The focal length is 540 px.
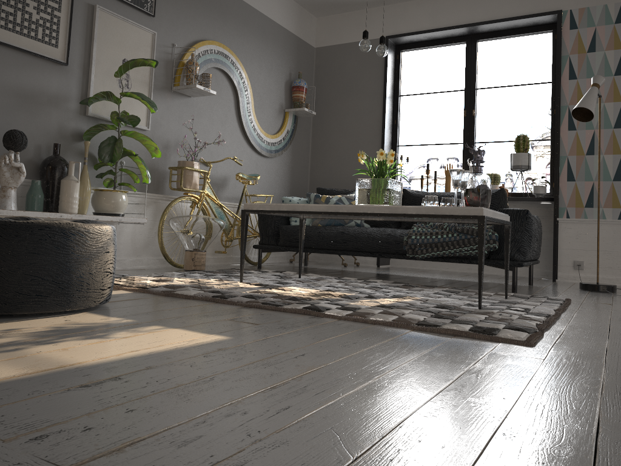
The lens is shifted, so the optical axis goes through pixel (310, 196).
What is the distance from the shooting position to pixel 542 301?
3088mm

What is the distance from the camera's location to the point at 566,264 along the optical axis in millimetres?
5035

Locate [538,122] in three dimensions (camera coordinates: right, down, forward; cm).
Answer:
(1461, -470, 3432)

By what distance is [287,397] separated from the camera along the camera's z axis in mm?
1115

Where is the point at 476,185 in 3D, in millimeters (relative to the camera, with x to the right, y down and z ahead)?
(959, -63, 3103)

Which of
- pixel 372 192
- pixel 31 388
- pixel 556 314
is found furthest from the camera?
pixel 372 192

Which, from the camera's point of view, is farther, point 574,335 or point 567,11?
point 567,11

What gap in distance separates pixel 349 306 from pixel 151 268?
93.2 inches

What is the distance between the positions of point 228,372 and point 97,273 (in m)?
1.01

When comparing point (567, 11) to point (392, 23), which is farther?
point (392, 23)

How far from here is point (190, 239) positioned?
406cm

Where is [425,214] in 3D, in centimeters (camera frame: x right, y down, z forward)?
(58, 9, 271)

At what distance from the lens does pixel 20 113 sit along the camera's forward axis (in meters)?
3.38

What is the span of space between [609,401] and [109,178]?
11.2 ft

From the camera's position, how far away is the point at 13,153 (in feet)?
10.4

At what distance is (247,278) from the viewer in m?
3.61

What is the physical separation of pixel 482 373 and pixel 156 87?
12.1 ft

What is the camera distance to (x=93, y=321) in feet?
6.09

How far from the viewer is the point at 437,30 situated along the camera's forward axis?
5.82 metres

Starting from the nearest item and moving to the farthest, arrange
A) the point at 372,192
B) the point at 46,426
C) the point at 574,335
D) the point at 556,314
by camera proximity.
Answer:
the point at 46,426
the point at 574,335
the point at 556,314
the point at 372,192

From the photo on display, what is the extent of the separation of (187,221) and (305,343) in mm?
2496

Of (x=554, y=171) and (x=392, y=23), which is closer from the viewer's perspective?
(x=554, y=171)

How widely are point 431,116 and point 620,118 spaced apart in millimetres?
33820
